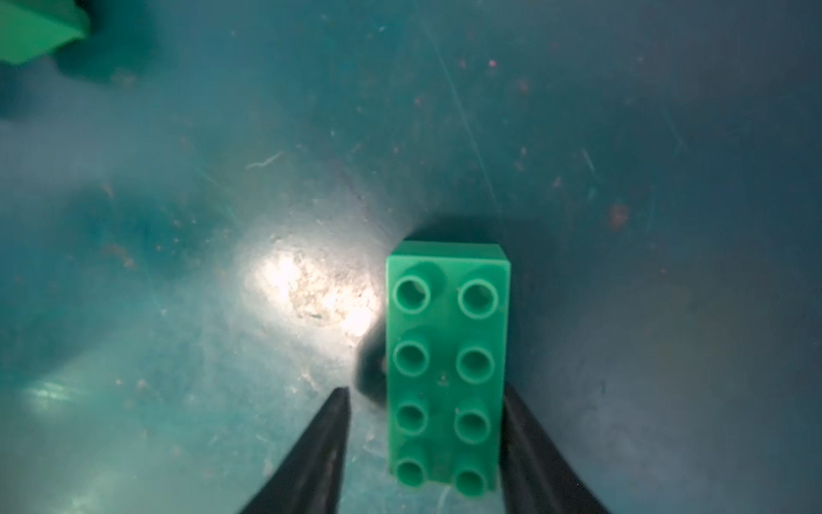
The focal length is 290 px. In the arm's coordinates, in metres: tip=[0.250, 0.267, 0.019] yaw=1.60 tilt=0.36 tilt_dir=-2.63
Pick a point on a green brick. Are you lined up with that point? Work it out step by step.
Green brick: at (446, 364)
Spot straight below the gripper: (408, 403)
Gap right in the image ≈ 0.013 m
Gap up in the image ≈ 0.022 m
Image right, in the arm's axes = (cos(yaw), sin(yaw)) = (cos(1.60), sin(1.60)) = (-0.029, 1.000)
Image up, in the arm's axes = (-sin(yaw), cos(yaw)) = (-1.000, -0.029)
Move = gap right · image right + gap up · image up = 0.013 · (-0.029, 1.000) + 0.022 · (-1.000, -0.029) = (-0.022, 0.012) m
New position = tip + move = (0.250, 0.267) + (-0.022, 0.012) = (0.228, 0.279) m
Length of the move = √((-0.022)² + 0.012²) = 0.025 m
Lined up (within 0.02 m)? 0.025 ≥ 0.02, so no
